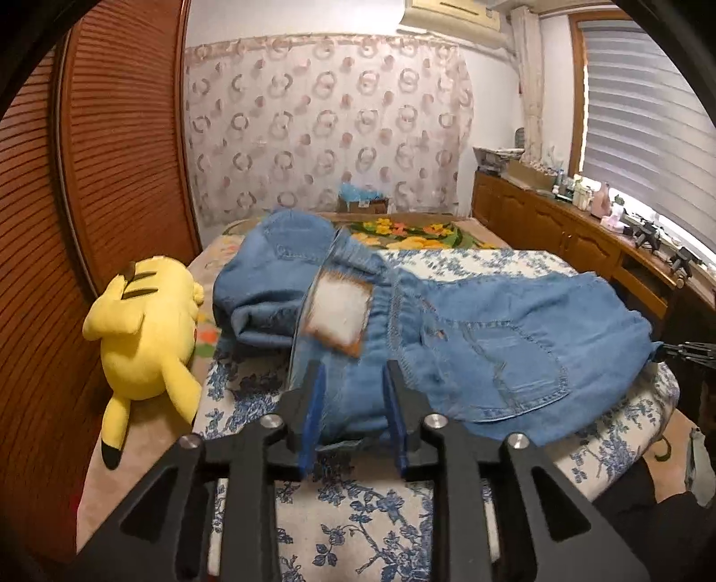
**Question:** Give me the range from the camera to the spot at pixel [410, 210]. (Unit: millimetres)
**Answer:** approx. 2188 millimetres

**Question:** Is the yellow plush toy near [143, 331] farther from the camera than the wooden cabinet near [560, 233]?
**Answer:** no

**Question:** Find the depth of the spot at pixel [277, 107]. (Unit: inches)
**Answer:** approx. 63.1 inches

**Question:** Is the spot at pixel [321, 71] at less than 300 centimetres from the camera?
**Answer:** yes

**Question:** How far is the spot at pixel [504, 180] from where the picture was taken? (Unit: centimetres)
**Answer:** approx. 175.0 centimetres

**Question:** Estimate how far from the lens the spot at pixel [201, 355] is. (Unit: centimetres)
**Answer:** approx. 53.0 centimetres

